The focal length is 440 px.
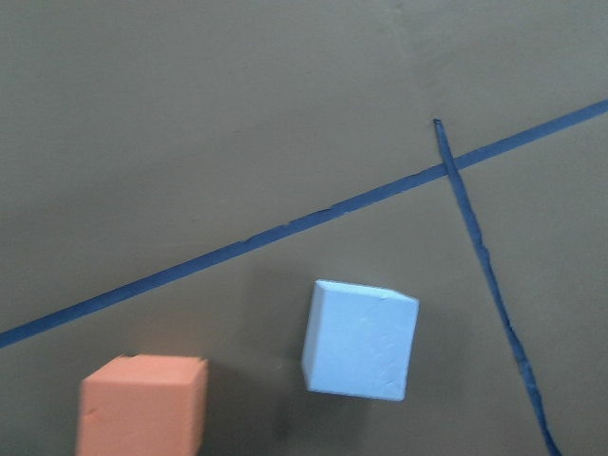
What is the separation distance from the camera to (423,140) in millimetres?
332

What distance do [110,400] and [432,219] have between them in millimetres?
246

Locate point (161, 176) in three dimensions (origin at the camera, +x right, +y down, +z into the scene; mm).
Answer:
(-102, -39, 318)

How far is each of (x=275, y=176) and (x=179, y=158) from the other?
7.1 centimetres

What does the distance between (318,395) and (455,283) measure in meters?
0.131

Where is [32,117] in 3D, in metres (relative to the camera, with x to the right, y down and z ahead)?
(-0.193, -0.080, 0.312)

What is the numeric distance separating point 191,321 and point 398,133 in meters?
0.205

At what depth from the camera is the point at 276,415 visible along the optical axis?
0.320m

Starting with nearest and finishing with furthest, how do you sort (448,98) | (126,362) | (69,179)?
(126,362)
(69,179)
(448,98)

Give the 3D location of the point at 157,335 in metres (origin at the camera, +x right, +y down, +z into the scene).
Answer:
(-0.105, 0.075, 0.315)

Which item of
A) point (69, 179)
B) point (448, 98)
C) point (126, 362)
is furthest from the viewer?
point (448, 98)

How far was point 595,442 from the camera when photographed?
339mm

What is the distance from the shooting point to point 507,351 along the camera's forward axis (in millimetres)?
334

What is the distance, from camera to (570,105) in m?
0.342

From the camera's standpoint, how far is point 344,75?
1.079 feet

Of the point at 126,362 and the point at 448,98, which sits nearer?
the point at 126,362

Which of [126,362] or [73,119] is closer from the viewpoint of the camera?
[126,362]

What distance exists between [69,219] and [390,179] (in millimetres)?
233

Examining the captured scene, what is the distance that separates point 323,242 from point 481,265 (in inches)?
4.76

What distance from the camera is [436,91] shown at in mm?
334

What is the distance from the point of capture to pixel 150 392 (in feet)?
0.845

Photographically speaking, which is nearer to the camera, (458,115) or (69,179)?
(69,179)

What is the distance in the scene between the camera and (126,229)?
12.43 inches
